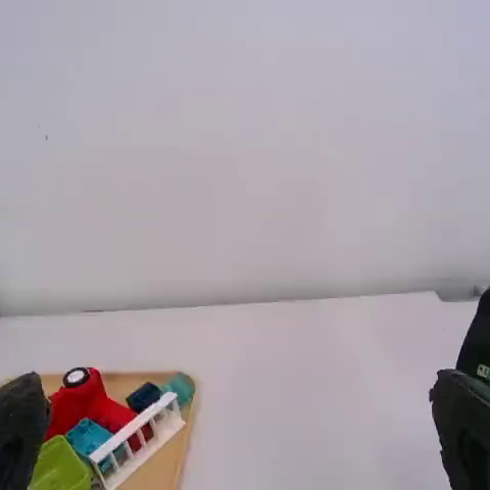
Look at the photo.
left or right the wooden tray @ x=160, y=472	Left
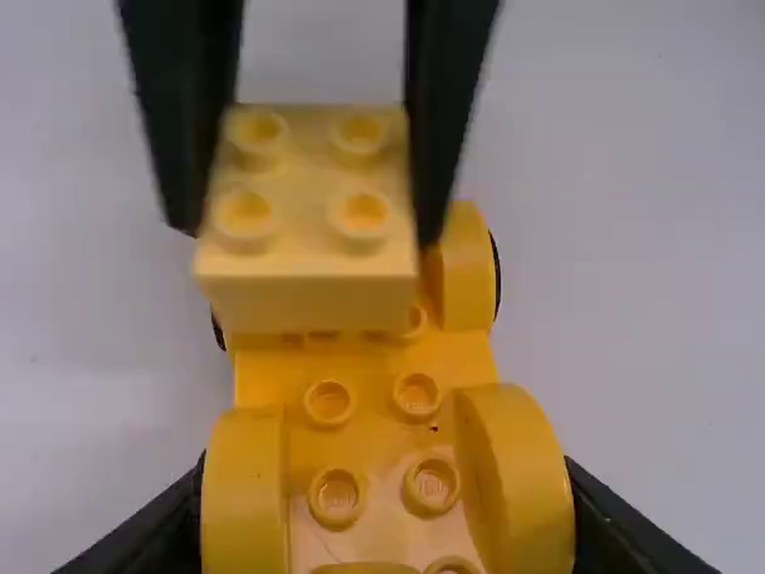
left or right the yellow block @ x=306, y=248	Left
